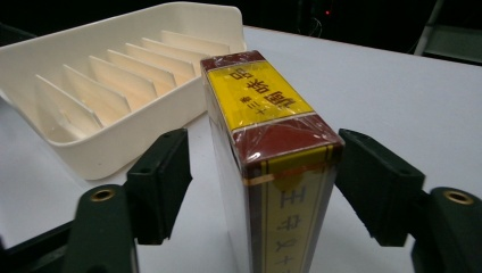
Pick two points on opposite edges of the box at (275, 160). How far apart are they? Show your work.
Actual size ≈ 2.3 cm
Opposite edges: (239, 170), (343, 142)
Size in pixels = √((343 − 239)² + (170 − 142)²) = 108 px
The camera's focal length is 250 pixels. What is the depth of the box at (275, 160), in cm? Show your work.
Depth = focal length × actual size / size in pixels = 250 × 2.3 / 108 = 5.3 cm
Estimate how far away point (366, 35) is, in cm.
148.0
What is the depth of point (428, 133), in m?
0.235
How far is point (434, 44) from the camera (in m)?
1.332
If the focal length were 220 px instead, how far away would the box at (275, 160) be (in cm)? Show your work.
Depth = focal length × actual size / size in pixels = 220 × 2.3 / 108 = 4.7 cm
